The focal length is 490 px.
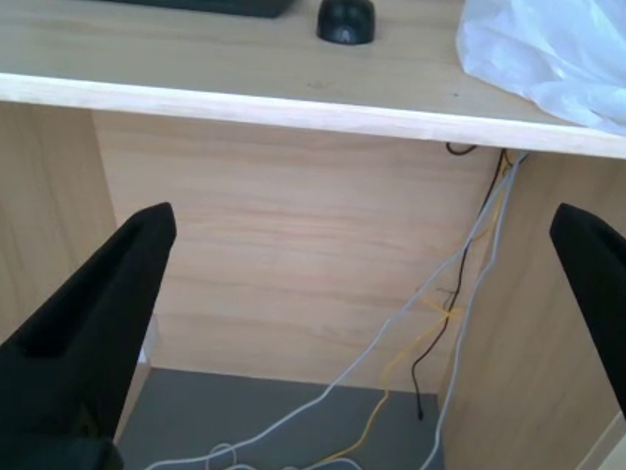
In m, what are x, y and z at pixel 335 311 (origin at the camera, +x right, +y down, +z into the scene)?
(0.045, 0.164, 1.028)

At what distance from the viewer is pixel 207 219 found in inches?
36.40

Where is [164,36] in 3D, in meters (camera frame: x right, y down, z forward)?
(-0.122, -0.162, 0.400)

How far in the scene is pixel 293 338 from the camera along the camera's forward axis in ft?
3.557

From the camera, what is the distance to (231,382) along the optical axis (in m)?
1.145

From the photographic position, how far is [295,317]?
1.048 metres

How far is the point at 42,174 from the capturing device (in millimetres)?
723

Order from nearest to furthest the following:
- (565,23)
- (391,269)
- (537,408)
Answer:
(565,23) < (537,408) < (391,269)

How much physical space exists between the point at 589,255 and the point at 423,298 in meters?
0.887

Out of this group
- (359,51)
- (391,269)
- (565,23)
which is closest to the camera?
(565,23)

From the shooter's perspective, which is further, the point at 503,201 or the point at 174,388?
the point at 174,388

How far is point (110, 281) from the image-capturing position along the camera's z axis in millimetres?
97

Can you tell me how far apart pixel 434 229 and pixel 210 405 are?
64.6cm

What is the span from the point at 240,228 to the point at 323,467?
1.778 feet

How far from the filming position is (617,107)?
276mm

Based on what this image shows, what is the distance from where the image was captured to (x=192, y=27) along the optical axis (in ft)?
1.405

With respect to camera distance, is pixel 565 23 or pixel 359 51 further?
pixel 359 51

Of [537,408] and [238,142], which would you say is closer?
[537,408]

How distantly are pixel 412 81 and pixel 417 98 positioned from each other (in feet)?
0.114

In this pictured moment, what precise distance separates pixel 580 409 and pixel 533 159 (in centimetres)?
35.9

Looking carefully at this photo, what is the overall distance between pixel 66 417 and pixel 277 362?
3.592 feet

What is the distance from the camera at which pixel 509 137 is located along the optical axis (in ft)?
0.976

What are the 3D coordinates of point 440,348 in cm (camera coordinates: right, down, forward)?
(27.6, 24.9, 104.5)
